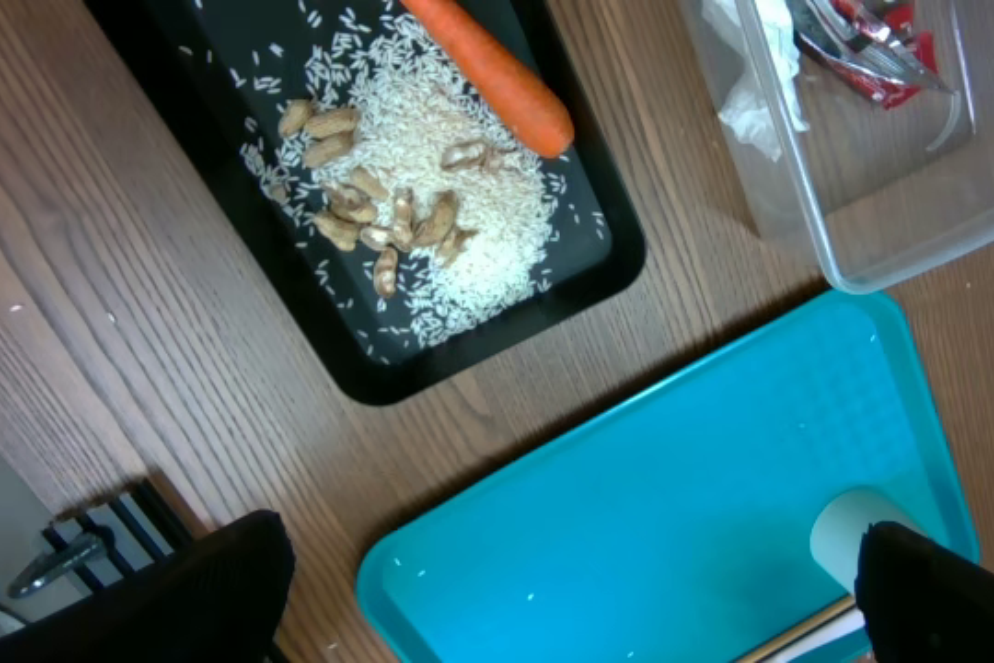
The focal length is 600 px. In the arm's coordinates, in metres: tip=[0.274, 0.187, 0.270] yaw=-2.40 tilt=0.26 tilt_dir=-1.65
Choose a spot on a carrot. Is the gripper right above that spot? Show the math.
Carrot: pixel (534, 116)
Where the gripper would land: (487, 265)
Error right in the image ≈ 0.026 m
Error up in the image ≈ 0.080 m
Image right, in the arm's axes = (cos(yaw), sin(yaw)) = (cos(-2.40), sin(-2.40)) = (-0.737, -0.675)
Image up, in the arm's axes = (-sin(yaw), cos(yaw)) = (0.675, -0.737)
Move = error right × image right + error up × image up = 0.026 × (-0.737, -0.675) + 0.080 × (0.675, -0.737) = (0.035, -0.077) m
Target = tip + move = (0.274, 0.187) + (0.035, -0.077) = (0.309, 0.110) m
Length of the move = √(0.035² + (-0.077)²) = 0.085 m
Lined up (within 0.02 m)? 0.085 ≥ 0.02, so no
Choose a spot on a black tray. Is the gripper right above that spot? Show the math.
Black tray: pixel (383, 369)
Where the gripper would land: (487, 265)
Error right in the image ≈ -0.064 m
Error up in the image ≈ -0.062 m
Image right, in the arm's axes = (cos(yaw), sin(yaw)) = (cos(-2.40), sin(-2.40)) = (-0.737, -0.675)
Image up, in the arm's axes = (-sin(yaw), cos(yaw)) = (0.675, -0.737)
Move = error right × image right + error up × image up = -0.064 × (-0.737, -0.675) + (-0.062) × (0.675, -0.737) = (0.005, 0.089) m
Target = tip + move = (0.274, 0.187) + (0.005, 0.089) = (0.279, 0.276) m
Length of the move = √(0.005² + 0.089²) = 0.089 m
Lined up (within 0.02 m)? 0.089 ≥ 0.02, so no
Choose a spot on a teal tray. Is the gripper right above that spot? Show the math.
Teal tray: pixel (617, 553)
Where the gripper would land: (487, 265)
Error right in the image ≈ 0.085 m
Error up in the image ≈ -0.211 m
Image right, in the arm's axes = (cos(yaw), sin(yaw)) = (cos(-2.40), sin(-2.40)) = (-0.737, -0.675)
Image up, in the arm's axes = (-sin(yaw), cos(yaw)) = (0.675, -0.737)
Move = error right × image right + error up × image up = 0.085 × (-0.737, -0.675) + (-0.211) × (0.675, -0.737) = (-0.205, 0.098) m
Target = tip + move = (0.274, 0.187) + (-0.205, 0.098) = (0.069, 0.285) m
Length of the move = √((-0.205)² + 0.098²) = 0.227 m
Lined up (within 0.02 m)? 0.227 ≥ 0.02, so no
